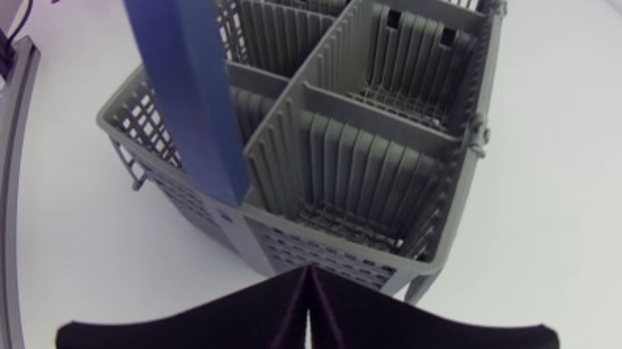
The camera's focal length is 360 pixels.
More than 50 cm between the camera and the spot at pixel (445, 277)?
no
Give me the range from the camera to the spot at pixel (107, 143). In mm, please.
Maybe 278 mm.
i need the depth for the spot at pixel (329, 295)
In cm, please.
The spot at pixel (329, 295) sits about 7.6 cm away.
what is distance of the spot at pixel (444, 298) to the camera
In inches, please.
Its depth is about 8.2 in.
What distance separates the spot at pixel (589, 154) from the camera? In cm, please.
That's 25.6 cm.
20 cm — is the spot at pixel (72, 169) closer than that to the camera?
no
